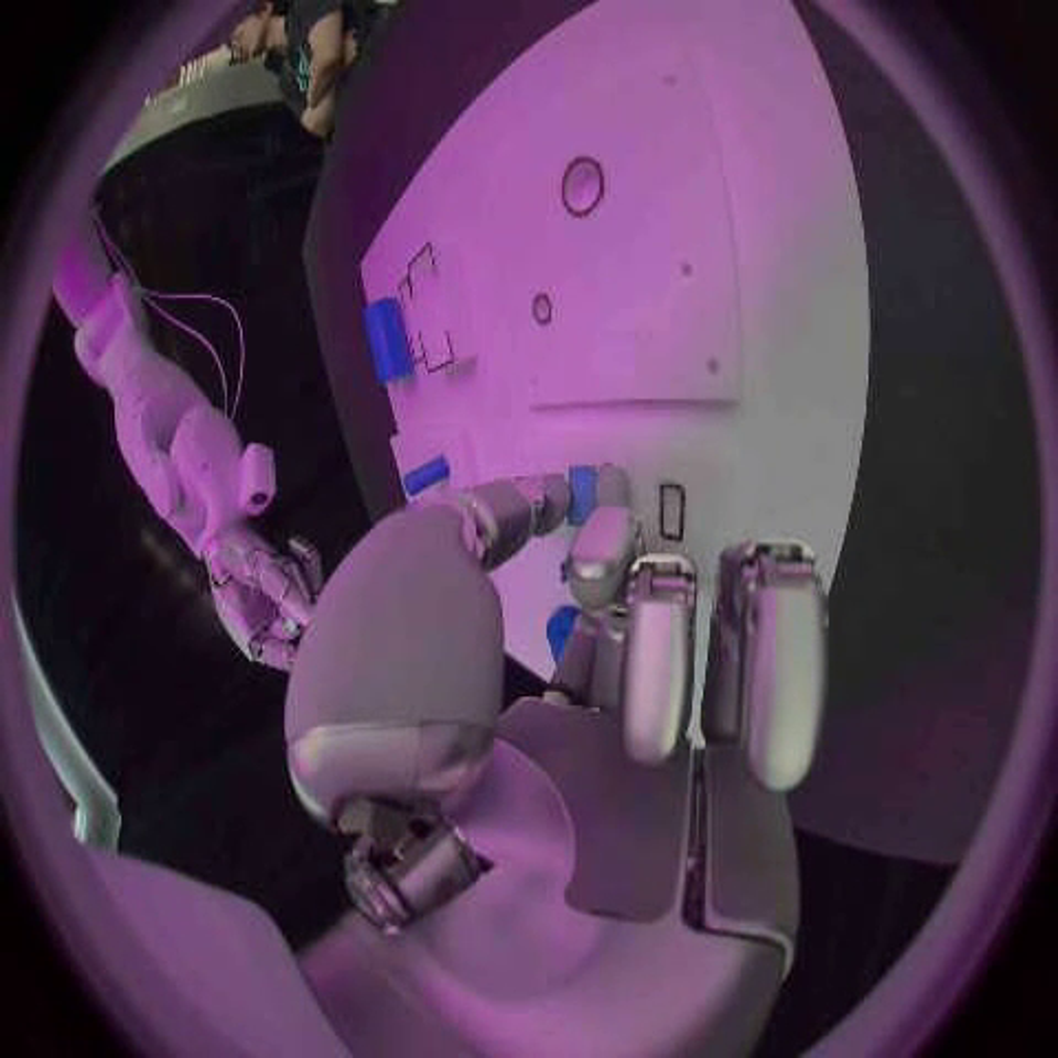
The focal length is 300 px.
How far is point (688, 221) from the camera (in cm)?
7.7
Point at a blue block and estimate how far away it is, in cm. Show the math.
Location: (384, 320)
Endpoints: (377, 300), (397, 377)
Size in the image = sqrt((397 - 377)^2 + (377 - 300)^2) = 80 px
Actual size: about 5.8 cm
Distance from the camera = focal length * actual size / size in the image = 300 * 5.8 / 80 = 21.8 cm
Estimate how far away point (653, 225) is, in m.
0.085
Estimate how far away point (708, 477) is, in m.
0.113
